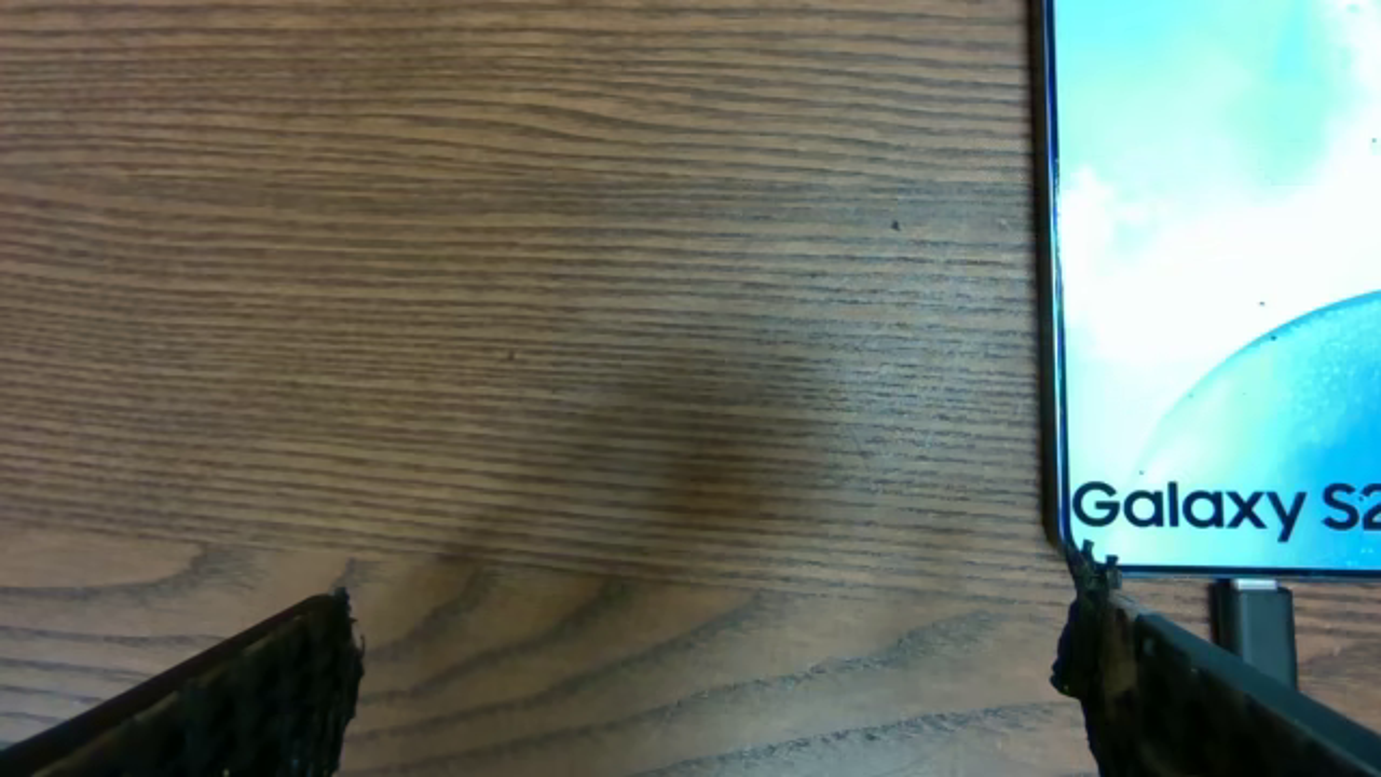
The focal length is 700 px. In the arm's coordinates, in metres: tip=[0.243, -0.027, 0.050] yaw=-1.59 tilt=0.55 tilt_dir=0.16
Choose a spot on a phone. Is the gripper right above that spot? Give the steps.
Phone: at (1211, 98)
Spot straight below the gripper: (717, 565)
Error right in the image ≈ 0.102 m
Error up in the image ≈ 0.098 m
Image right, in the arm's axes = (cos(yaw), sin(yaw)) = (cos(-1.59), sin(-1.59)) = (-0.019, -1.000)
Image up, in the arm's axes = (-sin(yaw), cos(yaw)) = (1.000, -0.019)
Move = error right × image right + error up × image up = 0.102 × (-0.019, -1.000) + 0.098 × (1.000, -0.019) = (0.096, -0.104) m
Target = tip + move = (0.243, -0.027) + (0.096, -0.104) = (0.339, -0.131) m
Distance to move = √(0.096² + (-0.104)²) = 0.142 m
Lined up (within 0.02 m)? 0.142 ≥ 0.02, so no
